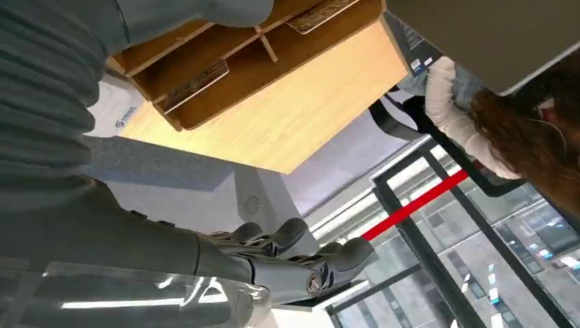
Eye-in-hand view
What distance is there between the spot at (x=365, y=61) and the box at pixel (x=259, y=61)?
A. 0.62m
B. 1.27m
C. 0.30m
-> C.
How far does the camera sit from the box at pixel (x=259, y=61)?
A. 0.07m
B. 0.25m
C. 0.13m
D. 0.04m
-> B.
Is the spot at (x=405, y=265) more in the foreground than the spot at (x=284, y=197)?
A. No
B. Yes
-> A.
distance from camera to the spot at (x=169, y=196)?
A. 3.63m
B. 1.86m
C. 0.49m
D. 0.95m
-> B.
